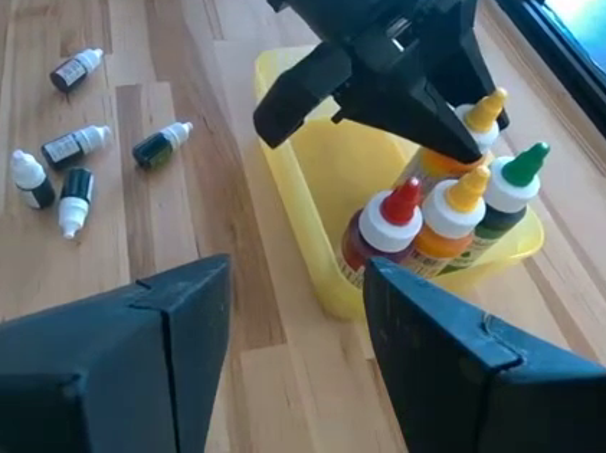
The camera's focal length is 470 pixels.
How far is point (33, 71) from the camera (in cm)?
38.1
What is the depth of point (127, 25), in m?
0.424
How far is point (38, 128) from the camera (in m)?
0.349
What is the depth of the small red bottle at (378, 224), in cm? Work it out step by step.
True size ≈ 3.1 cm
Endpoints: (363, 208), (405, 254)
Apparent size = √((405 - 363)² + (254 - 208)²) = 62 px
Depth = focal length × true size / apparent size = 470 × 3.1 / 62 = 23.5 cm
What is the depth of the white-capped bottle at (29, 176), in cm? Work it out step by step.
True size ≈ 4.3 cm
Endpoints: (16, 150), (45, 208)
Apparent size = √((45 - 16)² + (208 - 150)²) = 65 px
Depth = focal length × true size / apparent size = 470 × 4.3 / 65 = 31.1 cm
